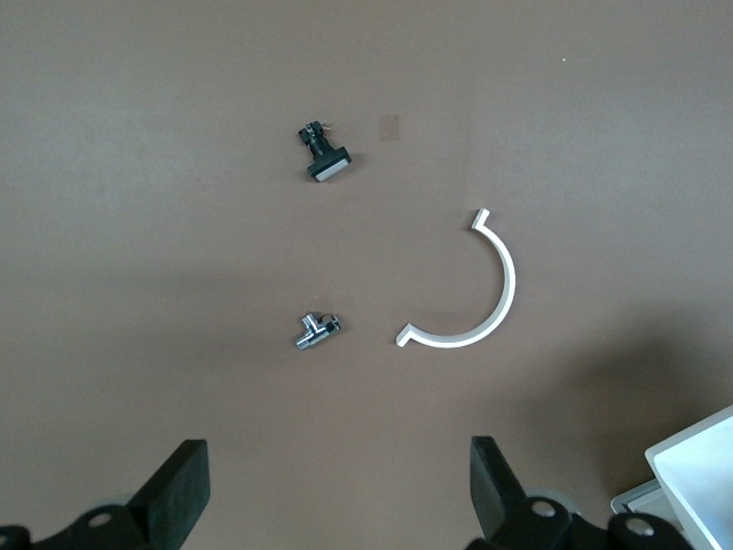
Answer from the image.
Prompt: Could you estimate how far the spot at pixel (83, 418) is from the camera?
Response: 59.6 cm

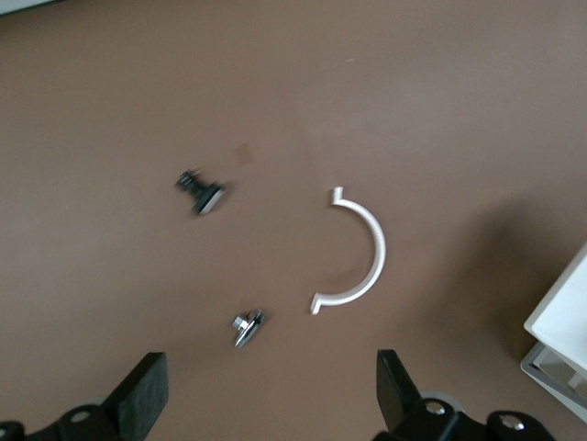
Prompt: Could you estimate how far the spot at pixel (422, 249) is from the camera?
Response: 56.4 cm

